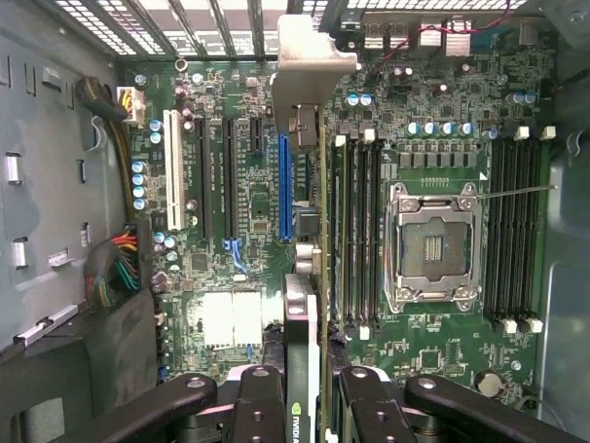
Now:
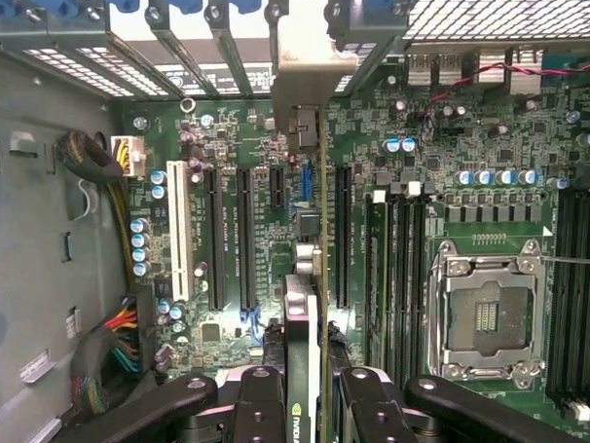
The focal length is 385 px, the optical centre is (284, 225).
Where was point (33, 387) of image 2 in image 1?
[57, 272]
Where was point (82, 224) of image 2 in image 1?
[93, 157]
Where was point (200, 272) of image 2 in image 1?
[190, 206]
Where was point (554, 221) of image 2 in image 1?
[488, 167]
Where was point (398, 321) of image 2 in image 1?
[359, 251]
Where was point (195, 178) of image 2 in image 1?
[187, 125]
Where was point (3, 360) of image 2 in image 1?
[37, 242]
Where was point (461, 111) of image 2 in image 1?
[409, 72]
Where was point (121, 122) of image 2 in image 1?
[123, 79]
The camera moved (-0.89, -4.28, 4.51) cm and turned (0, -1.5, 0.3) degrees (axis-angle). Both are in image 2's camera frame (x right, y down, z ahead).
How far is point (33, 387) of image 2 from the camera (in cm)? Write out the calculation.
In image 1: (57, 272)
Lens distortion: small
Corrected for the turn = (57, 272) rotated by (0, 1.5, -0.3) degrees = (71, 272)
Parallax in y = 272 − 387 = -115 px
Pixels from centre = 272 − 225 = 47 px
Depth = (focal length × move down − pixels from centre × move ahead) ÷ parallax = (385 × (-4.28) − 47 × 4.51) ÷ (-115) = (-1647.8 − 211.97) ÷ (-115) = -1859.77 ÷ (-115) = 16.2 cm
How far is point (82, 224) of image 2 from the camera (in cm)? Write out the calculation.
In image 1: (93, 157)
Lens distortion: small
Corrected for the turn = (93, 157) rotated by (0, 1.5, -0.3) degrees = (105, 159)
Parallax in y = 159 − 224 = -65 px
Pixels from centre = 159 − 225 = -66 px
Depth = (focal length × move down − pixels from centre × move ahead) ÷ parallax = (385 × (-4.28) − (-66) × 4.51) ÷ (-65) = (-1647.8 − (-297.66)) ÷ (-65) = -1350.14 ÷ (-65) = 20.8 cm
